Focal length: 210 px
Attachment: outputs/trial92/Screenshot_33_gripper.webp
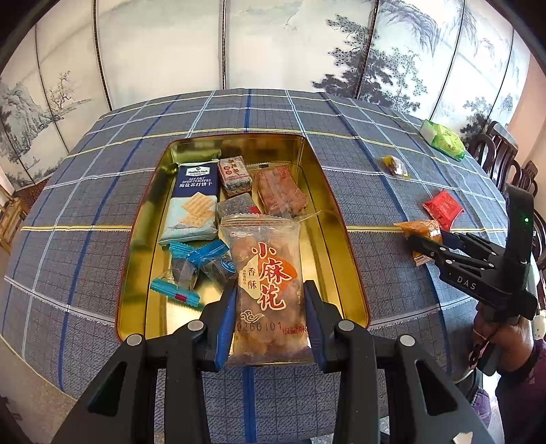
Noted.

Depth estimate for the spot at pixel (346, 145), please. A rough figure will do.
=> ~341 millimeters
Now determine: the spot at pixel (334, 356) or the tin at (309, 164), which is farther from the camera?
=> The tin at (309, 164)
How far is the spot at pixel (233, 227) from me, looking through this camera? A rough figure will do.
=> ~125 millimeters
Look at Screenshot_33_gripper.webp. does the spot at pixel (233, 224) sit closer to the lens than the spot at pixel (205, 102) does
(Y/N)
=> Y
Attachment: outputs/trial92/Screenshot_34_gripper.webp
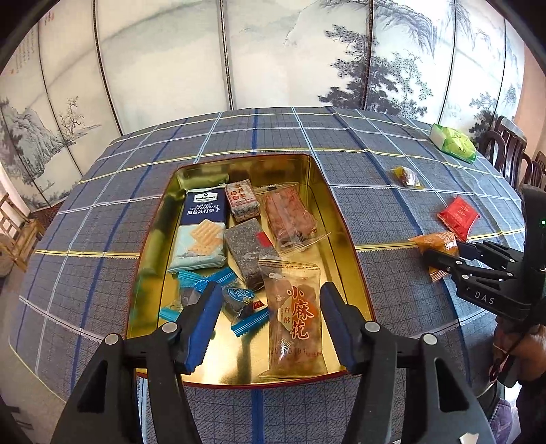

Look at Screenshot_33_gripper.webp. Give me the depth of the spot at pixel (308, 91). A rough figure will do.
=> ~644 millimeters
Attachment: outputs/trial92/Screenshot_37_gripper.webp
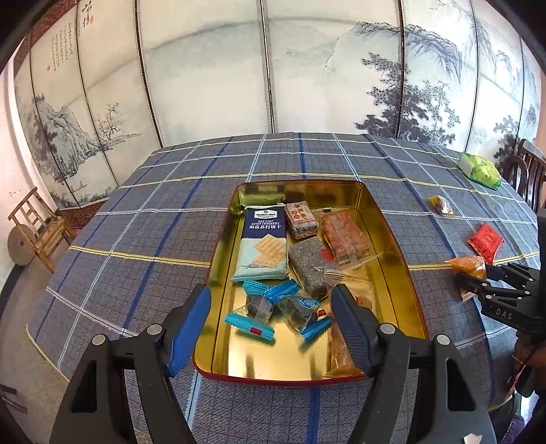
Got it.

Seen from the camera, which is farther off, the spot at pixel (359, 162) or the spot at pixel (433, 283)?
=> The spot at pixel (359, 162)
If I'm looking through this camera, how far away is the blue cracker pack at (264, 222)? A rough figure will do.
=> ~266 millimeters
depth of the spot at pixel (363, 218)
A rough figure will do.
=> ~271 millimeters
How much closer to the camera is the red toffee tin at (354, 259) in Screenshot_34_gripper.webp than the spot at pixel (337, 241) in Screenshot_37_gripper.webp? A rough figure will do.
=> 78 millimeters
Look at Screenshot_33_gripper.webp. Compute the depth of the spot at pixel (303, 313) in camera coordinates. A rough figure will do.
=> ~109 millimeters
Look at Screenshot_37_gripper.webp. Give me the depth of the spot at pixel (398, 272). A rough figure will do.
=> ~175 millimeters
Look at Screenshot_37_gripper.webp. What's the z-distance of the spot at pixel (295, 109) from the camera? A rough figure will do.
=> ~672 millimeters
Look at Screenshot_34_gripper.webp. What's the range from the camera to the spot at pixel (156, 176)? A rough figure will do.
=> ~325 millimeters
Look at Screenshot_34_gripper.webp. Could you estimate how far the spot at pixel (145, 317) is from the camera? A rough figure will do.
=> ~145 millimeters
